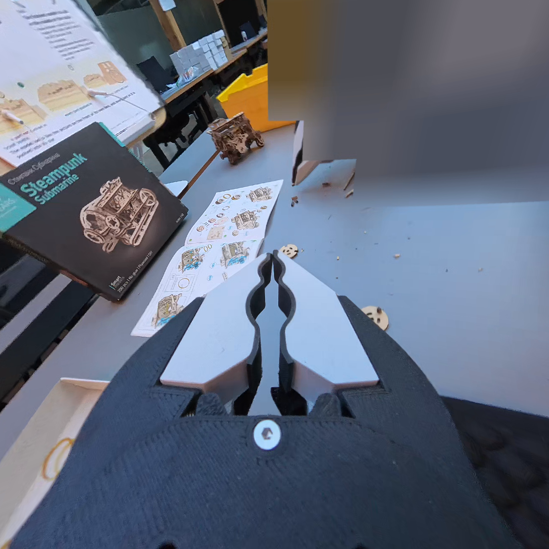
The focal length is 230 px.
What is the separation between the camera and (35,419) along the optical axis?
0.677 ft

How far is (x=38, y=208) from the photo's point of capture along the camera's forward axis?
0.266 meters

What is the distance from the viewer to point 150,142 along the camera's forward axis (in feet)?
7.639

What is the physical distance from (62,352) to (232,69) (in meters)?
3.919

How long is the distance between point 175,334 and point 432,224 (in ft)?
0.895

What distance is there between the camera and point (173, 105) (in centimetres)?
217.3

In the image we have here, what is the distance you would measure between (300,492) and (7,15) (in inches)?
23.96

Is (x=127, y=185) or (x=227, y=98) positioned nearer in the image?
(x=127, y=185)

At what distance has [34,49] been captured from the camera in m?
0.333

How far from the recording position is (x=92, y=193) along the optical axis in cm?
30.8

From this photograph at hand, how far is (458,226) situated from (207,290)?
28.5cm

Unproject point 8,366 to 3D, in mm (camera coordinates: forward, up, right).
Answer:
(317, -127, -367)

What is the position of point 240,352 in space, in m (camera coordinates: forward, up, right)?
(0.073, -0.025, -0.011)

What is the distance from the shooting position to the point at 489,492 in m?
0.111

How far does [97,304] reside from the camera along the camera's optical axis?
34.6cm

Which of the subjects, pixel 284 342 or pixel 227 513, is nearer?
pixel 227 513

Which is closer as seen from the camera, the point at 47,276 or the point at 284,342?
the point at 284,342
